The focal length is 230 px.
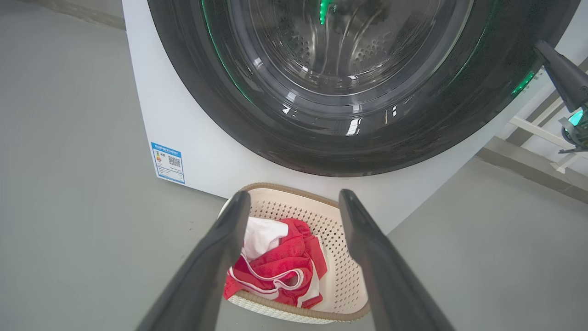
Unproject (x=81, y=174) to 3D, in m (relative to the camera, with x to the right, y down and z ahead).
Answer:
(-0.538, 0.037, 0.538)

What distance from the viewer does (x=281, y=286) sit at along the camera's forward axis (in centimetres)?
37.8

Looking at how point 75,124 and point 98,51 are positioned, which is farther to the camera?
point 98,51

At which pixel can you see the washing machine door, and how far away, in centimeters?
(321,138), 38.5 centimeters

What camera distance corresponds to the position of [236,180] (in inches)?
20.84

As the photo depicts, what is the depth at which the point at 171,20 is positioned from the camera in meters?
0.290

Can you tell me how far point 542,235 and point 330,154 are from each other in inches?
44.53

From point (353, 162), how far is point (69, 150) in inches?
28.97

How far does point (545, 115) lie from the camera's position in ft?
3.900

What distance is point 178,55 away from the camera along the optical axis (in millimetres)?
320

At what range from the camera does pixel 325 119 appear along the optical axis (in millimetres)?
385

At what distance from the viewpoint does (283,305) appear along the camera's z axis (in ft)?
1.084

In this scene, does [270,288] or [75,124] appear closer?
[270,288]

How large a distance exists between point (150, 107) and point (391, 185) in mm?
503

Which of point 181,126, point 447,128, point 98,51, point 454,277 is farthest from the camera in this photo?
point 98,51

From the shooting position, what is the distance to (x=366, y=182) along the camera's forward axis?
0.465 m

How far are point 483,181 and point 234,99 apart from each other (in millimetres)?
1239

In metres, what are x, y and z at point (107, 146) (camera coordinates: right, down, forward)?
(-0.531, -0.038, 0.615)
